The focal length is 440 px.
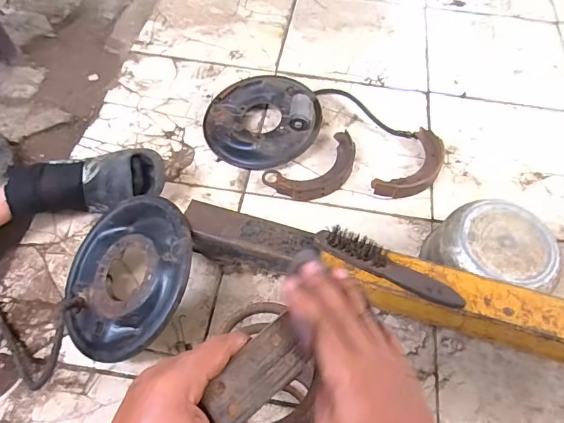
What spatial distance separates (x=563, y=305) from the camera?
649mm

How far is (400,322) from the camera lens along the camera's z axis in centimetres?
80.5

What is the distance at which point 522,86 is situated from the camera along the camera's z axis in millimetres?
1161

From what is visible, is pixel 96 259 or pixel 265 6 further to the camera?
pixel 265 6

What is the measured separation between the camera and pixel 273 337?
313mm

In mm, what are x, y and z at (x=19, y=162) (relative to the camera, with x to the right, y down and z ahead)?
(-575, -106, 977)

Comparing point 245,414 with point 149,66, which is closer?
point 245,414

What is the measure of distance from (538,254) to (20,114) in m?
1.11

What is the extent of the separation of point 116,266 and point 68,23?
82.4 cm

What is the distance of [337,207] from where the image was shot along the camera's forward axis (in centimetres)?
92.1

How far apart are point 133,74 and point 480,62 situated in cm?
94.1

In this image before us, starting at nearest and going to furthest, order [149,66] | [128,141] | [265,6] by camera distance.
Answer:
1. [128,141]
2. [149,66]
3. [265,6]

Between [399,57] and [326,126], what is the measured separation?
0.35 meters

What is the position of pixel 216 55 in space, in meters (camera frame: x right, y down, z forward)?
(-0.177, -0.421, 1.195)

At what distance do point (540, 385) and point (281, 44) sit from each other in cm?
100.4

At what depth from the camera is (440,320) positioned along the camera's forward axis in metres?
0.67

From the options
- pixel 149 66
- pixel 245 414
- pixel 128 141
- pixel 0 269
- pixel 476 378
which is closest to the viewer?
pixel 245 414

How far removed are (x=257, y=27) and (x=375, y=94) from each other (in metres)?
0.41

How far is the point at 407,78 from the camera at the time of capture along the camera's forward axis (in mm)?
1168

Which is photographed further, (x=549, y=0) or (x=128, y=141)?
(x=549, y=0)

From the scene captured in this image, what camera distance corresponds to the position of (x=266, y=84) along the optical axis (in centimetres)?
105.4

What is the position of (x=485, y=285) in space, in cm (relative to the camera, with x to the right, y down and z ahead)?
(31.0, 11.3, 66.3)

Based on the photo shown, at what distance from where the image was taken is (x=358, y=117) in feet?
3.55
